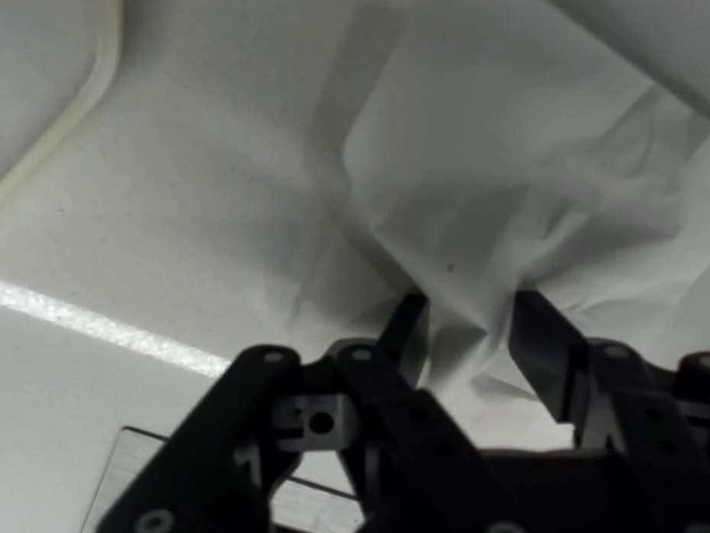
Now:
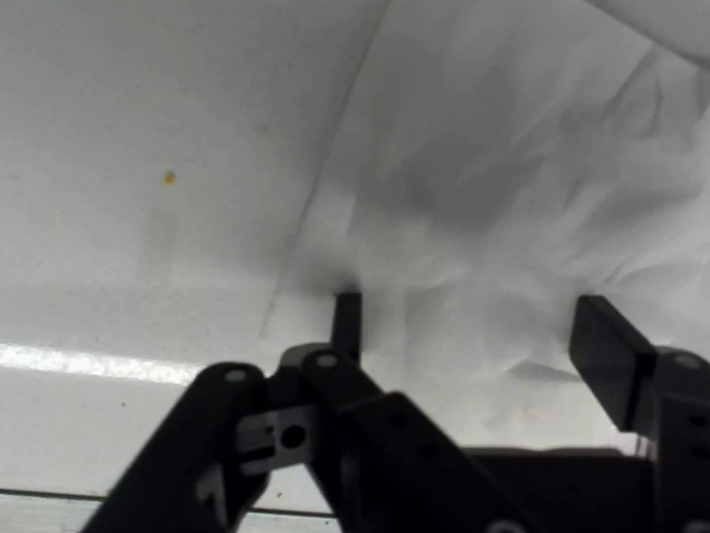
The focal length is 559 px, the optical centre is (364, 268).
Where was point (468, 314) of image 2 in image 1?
out of view
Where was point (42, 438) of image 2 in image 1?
hidden
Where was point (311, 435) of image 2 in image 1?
on the gripper
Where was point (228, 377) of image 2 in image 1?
on the gripper
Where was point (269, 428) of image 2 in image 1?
on the gripper
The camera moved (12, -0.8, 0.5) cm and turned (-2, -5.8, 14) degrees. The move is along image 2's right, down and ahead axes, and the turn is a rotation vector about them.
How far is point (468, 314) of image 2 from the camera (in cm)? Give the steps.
Same point in image 1: out of view, so can't triangulate
Estimated depth ≈ 17.2 cm
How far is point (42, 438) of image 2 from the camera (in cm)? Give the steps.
Same point in image 1: hidden, so can't triangulate
Estimated depth ≈ 17.3 cm
